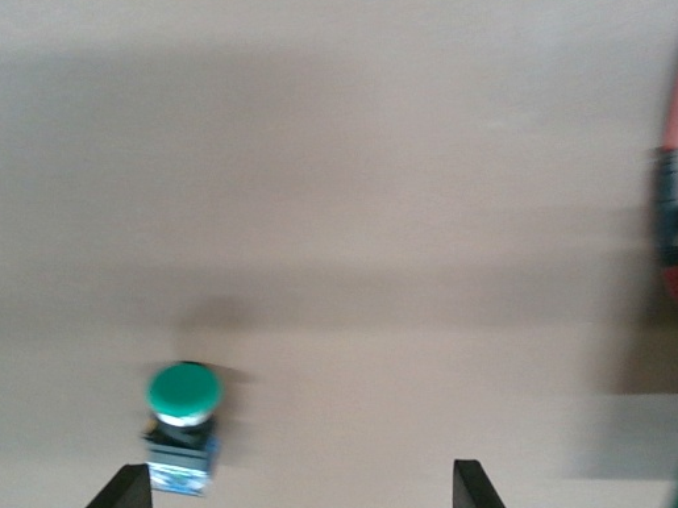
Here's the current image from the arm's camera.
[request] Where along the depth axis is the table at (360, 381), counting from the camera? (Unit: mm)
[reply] 294
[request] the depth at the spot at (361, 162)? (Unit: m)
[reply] 0.240
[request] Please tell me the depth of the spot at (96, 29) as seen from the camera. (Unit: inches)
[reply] 8.6
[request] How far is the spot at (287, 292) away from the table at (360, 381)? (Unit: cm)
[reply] 7.1
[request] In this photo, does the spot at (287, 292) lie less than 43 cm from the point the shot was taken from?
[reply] Yes.
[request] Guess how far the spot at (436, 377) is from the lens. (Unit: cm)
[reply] 29.1
